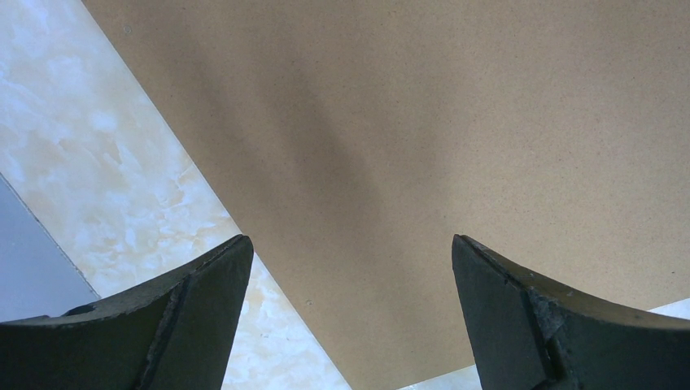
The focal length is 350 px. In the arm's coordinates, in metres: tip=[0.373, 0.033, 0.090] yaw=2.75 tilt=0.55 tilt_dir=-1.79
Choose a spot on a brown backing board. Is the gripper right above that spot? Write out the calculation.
Brown backing board: at (389, 125)
Going straight down, the gripper lands at: (363, 189)
Error right in the picture ≈ 0.014 m
Error up in the picture ≈ 0.039 m
Picture right, in the arm's axes = (cos(yaw), sin(yaw)) = (cos(2.75), sin(2.75)) = (-0.924, 0.382)
Picture up, in the arm's axes = (-sin(yaw), cos(yaw)) = (-0.382, -0.924)
Move = error right * picture right + error up * picture up = 0.014 * (-0.924, 0.382) + 0.039 * (-0.382, -0.924) = (-0.028, -0.031) m
Goal = tip + move = (0.373, 0.033) + (-0.028, -0.031) = (0.345, 0.002) m
Length of the move = sqrt((-0.028)^2 + (-0.031)^2) = 0.042 m
Lined up (within 0.02 m)? 0.042 >= 0.02, so no
